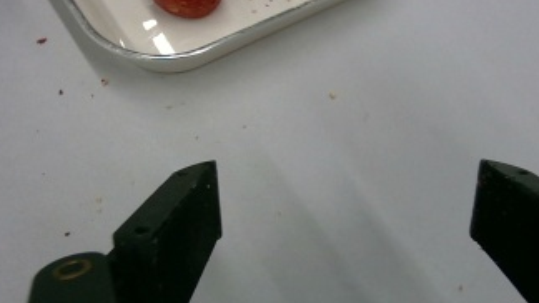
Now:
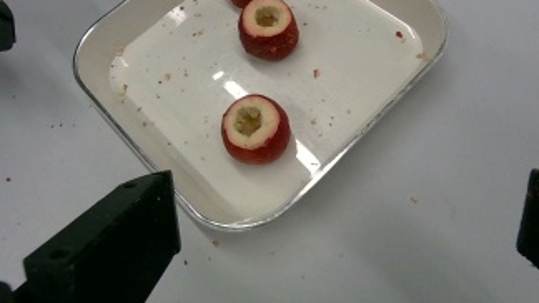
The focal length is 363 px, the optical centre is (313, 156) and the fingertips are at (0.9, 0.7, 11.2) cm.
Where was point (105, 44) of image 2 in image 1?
out of view
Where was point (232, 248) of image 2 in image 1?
[123, 91]
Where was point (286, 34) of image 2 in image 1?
out of view
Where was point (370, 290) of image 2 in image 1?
[266, 165]
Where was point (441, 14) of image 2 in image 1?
out of view
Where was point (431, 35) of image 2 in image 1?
out of view
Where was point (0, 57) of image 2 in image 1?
out of view
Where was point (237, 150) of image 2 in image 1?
out of view
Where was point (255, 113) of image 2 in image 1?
out of view
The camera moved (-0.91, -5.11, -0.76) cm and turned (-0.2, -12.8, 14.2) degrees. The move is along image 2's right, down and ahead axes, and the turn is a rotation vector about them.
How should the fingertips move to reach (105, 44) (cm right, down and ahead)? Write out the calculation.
Same point in image 1: out of view, so can't triangulate
Estimated depth ≈ 19.7 cm
Right of the camera = (x - centre x) · depth / focal length = (105 - 313) · 19.7 / 363 = -11.3 cm
Down from the camera = (y - centre y) · depth / focal length = (44 - 156) · 19.7 / 363 = -6.1 cm
Offset = (right, down, depth) - fingertips = (-11.3, -6.1, 19.7) - (0.9, 0.7, 11.2) = (-12.2, -6.8, 8.5) cm
Between the fingers? no
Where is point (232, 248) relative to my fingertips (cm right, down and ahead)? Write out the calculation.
Same point in image 1: (123, 91)
Lens distortion: small
Without the rotation = (123, 91) rotated by (0.2, 12.8, -14.2) degrees = (207, 130)
Shift in y = 130 - 248 = -118 px
Pixels from centre = 130 - 156 = -26 px
Depth = (focal length · move down - pixels from centre · move ahead) / shift = (363 · (-5.11) - (-26) · (-0.76)) / (-118) = (-1854.93 - 19.76) / (-118) = -1874.69 / (-118) = 15.9 cm
Right of the camera = (x - centre x) · depth / focal length = (232 - 313) · 15.9 / 363 = -3.5 cm
Down from the camera = (y - centre y) · depth / focal length = (248 - 156) · 15.9 / 363 = 4.0 cm
Offset = (right, down, depth) - fingertips = (-3.5, 4.0, 15.9) - (0.9, 0.7, 11.2) = (-4.4, 3.3, 4.7) cm
Between the fingers? no
